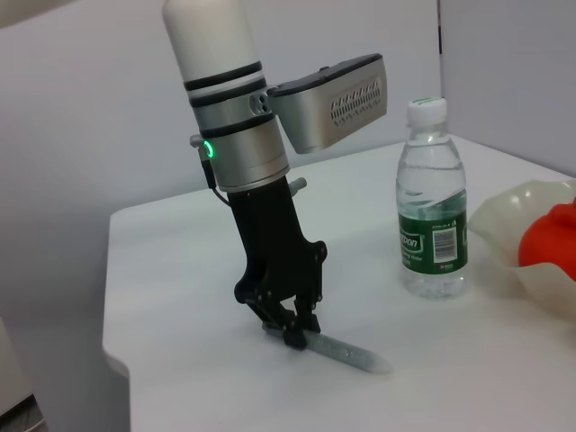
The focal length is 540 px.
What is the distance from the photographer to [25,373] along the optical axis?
914 mm

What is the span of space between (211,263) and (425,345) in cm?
28.6

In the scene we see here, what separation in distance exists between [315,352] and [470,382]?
0.405ft

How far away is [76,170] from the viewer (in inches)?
33.29

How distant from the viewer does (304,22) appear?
0.86 m

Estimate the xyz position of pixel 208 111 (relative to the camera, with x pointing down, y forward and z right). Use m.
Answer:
(-0.072, 0.372, -0.058)

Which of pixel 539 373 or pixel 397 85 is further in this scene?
pixel 397 85

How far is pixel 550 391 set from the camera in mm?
376

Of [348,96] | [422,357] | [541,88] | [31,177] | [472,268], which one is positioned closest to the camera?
[348,96]

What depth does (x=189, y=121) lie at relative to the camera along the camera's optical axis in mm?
872

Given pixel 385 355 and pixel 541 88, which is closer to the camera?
pixel 385 355

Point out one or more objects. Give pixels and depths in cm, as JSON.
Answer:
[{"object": "tube", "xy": [346, 354], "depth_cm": 43.4}, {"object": "plate", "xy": [517, 238], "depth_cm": 53.3}, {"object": "bottle", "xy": [432, 217], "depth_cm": 46.5}]

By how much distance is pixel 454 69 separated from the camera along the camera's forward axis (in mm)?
905

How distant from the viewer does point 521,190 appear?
559 millimetres

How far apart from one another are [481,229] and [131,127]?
568 millimetres

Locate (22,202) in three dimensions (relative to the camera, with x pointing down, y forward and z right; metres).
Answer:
(-0.022, 0.839, -0.413)

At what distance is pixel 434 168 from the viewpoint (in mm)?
457

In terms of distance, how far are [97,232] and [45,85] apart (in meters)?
0.24
